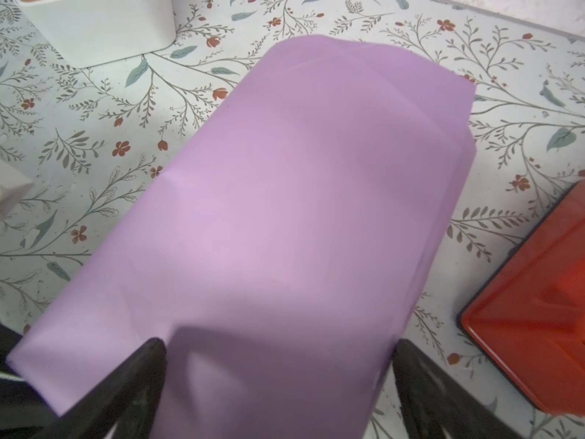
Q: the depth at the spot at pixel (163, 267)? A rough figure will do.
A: 11 cm.
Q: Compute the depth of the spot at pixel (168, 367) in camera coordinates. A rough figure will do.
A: 10 cm.
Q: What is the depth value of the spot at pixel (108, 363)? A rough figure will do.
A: 10 cm.
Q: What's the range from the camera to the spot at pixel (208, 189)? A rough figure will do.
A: 11 cm.
